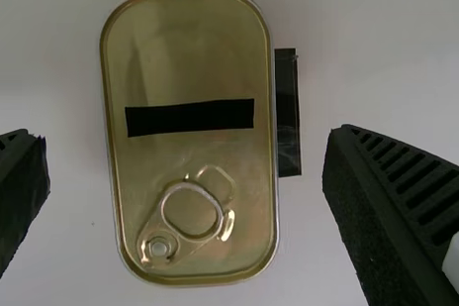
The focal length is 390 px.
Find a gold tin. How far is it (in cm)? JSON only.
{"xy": [195, 192], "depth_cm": 12.4}
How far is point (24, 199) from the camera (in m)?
0.102
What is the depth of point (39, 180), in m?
0.112
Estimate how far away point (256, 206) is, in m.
0.126
